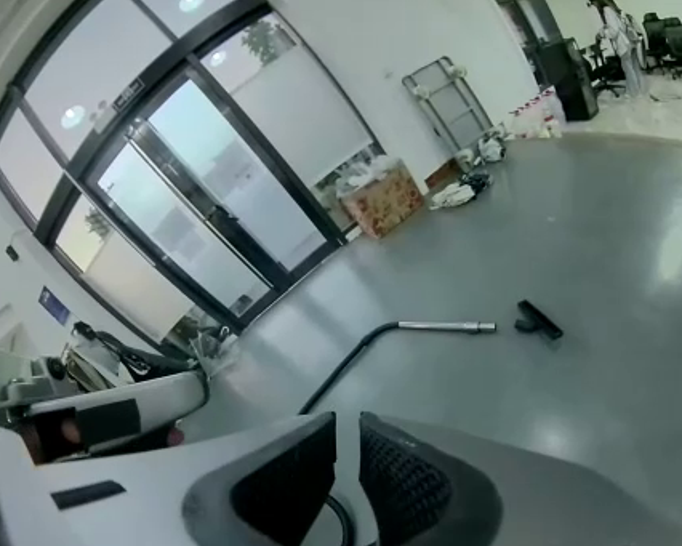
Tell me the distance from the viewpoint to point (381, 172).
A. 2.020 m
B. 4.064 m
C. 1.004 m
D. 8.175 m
A. 2.020 m
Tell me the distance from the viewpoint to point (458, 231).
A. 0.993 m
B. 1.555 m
B. 1.555 m
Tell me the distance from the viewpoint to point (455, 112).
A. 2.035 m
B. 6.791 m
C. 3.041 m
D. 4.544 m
A. 2.035 m
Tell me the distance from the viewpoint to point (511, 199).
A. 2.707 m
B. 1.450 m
B. 1.450 m
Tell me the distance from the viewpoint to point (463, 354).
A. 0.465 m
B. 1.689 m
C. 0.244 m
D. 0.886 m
D. 0.886 m
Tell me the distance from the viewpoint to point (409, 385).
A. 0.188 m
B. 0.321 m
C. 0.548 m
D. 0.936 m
D. 0.936 m
